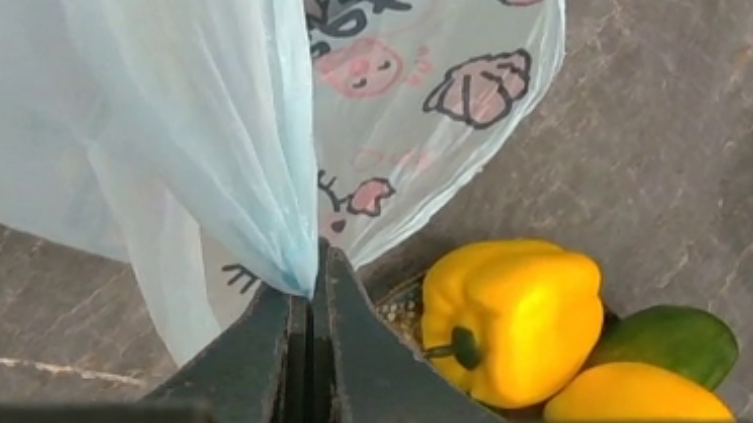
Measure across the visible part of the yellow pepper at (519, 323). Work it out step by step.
Actual size ≈ 8.6 cm
Endpoints: (422, 323), (600, 323)
Size in the image = 600 - 422 = 178 px
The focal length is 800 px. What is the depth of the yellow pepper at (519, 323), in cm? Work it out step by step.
Distance from the camera = focal length · actual size / size in the image = 800 · 8.6 / 178 = 38.7 cm
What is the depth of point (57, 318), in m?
0.352
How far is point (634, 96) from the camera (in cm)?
51.6
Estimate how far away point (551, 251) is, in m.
0.380
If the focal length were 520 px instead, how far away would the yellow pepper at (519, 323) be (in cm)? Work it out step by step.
Distance from the camera = focal length · actual size / size in the image = 520 · 8.6 / 178 = 25.1 cm
